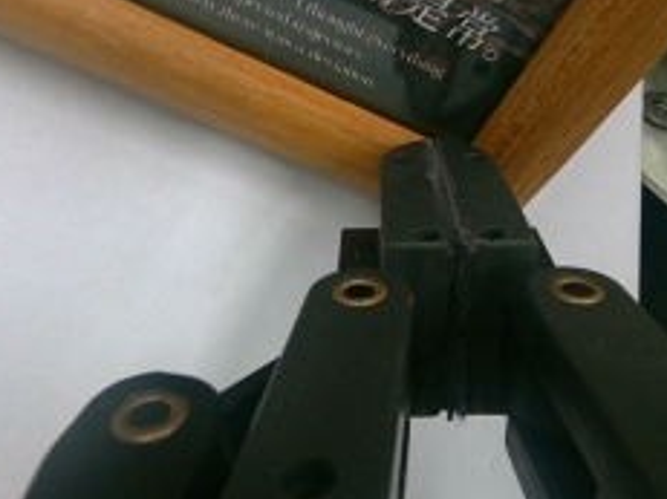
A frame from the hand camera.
Judging by eye, the spot at (x=633, y=64) is 0.085 metres from the camera.
The distance from the camera to the spot at (x=596, y=200) is 0.132 metres.
From the viewpoint of this photo, the spot at (x=417, y=165) is 0.095 metres away.
The additional distance from the camera to the spot at (x=307, y=235), beyond the spot at (x=397, y=315), is 0.044 metres.
Relative to the camera, the spot at (x=552, y=336) sits at a depth of 0.068 metres.
Taking depth into account, the spot at (x=275, y=209) and the spot at (x=397, y=315) are 0.049 metres apart.
